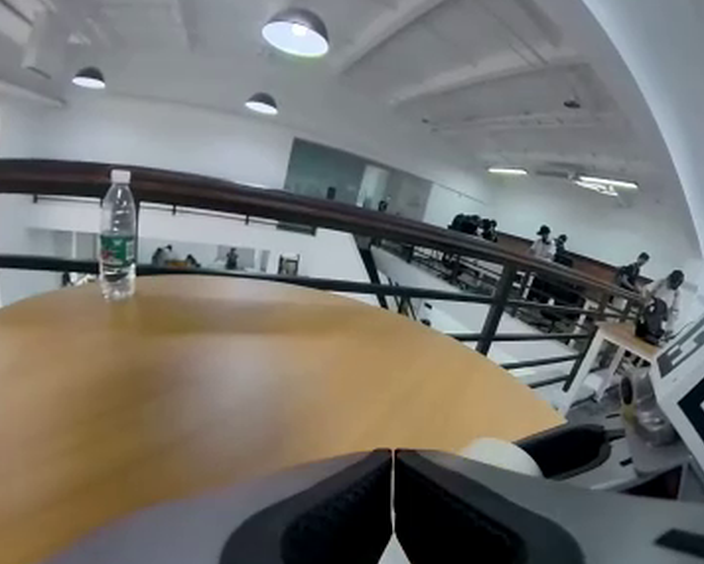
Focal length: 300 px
Measure how far point (413, 137) and point (549, 385) are from each other. (in centimetres)
=> 625 cm
Checking: how far is point (413, 137) from my camera right now in centimetres?
=> 645 cm
does point (517, 460) sit closer to the lens than point (628, 243) does
=> Yes
Does the camera see point (549, 385) from a shorter distance than point (444, 269)?
=> Yes
How far into the scene is point (257, 247), counting from the camera in centimetres?
=> 611 cm
Could you work out the distance between point (257, 247) and point (628, 243) in centimetres?
=> 752 cm
Say the depth of point (509, 196). (in centimetres)
=> 608 cm
Find the distance between point (509, 196) and point (444, 269). (in centimetres)
=> 251 cm
